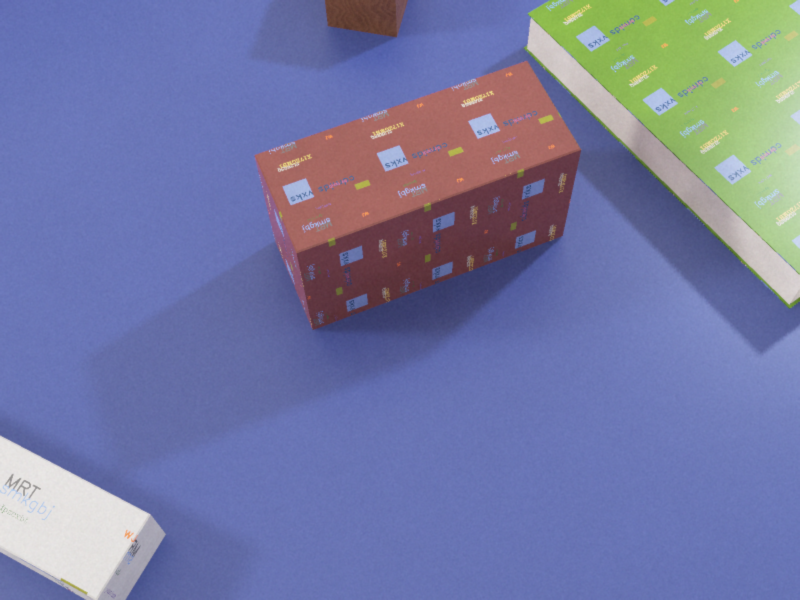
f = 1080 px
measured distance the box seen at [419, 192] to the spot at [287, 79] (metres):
0.197
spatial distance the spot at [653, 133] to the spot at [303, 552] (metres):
0.322
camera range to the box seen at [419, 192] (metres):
0.571
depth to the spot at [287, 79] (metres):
0.723
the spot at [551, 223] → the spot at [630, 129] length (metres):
0.089
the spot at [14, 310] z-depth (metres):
0.646
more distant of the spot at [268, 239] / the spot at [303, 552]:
spot at [268, 239]
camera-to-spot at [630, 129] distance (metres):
0.677
